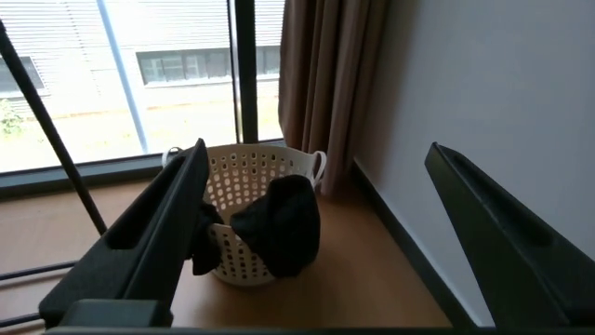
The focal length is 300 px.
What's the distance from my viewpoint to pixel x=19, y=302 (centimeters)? 88.0 cm
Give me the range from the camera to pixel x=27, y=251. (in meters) 1.025 m
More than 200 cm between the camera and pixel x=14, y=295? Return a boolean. False
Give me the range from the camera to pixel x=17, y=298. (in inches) 35.1 in
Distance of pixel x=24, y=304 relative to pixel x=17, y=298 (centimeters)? 3.7 cm
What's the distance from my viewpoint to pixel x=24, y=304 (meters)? 0.879 m
